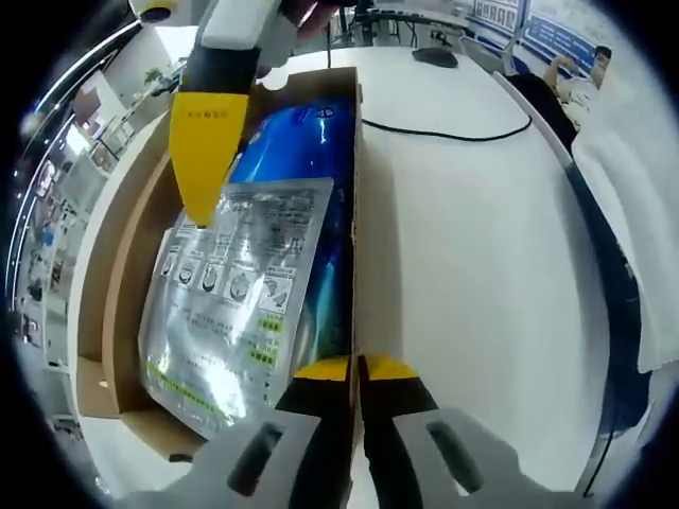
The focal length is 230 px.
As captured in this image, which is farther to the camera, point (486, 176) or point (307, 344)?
point (486, 176)

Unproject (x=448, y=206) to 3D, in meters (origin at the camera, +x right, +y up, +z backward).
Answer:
(0.085, 0.047, -0.183)

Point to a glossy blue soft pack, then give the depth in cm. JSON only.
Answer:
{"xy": [302, 138], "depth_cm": 14.4}

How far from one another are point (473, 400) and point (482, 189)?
0.614 ft

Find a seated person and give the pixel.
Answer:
[579,91]

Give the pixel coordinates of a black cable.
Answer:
(441, 135)

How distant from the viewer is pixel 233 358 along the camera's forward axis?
3.48 inches

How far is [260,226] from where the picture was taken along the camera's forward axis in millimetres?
113

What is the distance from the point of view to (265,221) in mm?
114

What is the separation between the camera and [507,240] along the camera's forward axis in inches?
6.49

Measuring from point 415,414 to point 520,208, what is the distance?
213 millimetres

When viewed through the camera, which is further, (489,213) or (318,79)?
(489,213)

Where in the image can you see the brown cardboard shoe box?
(125,265)

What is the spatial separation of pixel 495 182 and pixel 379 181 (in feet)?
0.406

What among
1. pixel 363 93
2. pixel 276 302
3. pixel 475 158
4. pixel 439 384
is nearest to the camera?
pixel 276 302

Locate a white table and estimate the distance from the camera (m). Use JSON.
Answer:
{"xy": [467, 265], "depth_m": 0.161}

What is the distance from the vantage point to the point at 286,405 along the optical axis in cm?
6.4

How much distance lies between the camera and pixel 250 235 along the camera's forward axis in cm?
11.2

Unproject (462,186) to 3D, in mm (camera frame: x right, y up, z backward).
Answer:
(105, 70, -189)

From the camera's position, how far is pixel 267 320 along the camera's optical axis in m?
0.093

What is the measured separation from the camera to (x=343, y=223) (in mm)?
121

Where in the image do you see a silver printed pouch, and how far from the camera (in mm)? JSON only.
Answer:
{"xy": [239, 308], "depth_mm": 97}

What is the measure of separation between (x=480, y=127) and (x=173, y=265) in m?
0.350
